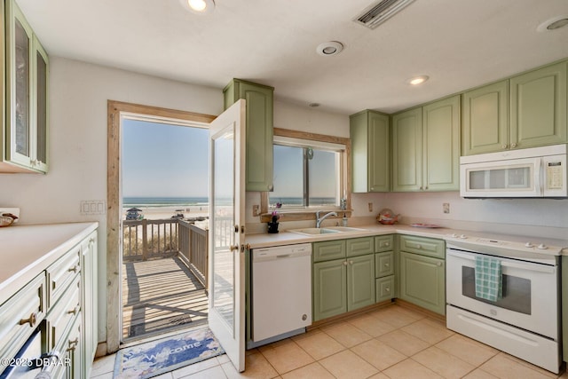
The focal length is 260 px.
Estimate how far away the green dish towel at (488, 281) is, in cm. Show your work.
Edges: (488, 256), (488, 300)
Real span ≈ 38.0 cm
Span in the image = 300 - 256 = 44 px
Distance = focal length × real span / span in the image = 260 × 38.0 / 44 = 224.5 cm
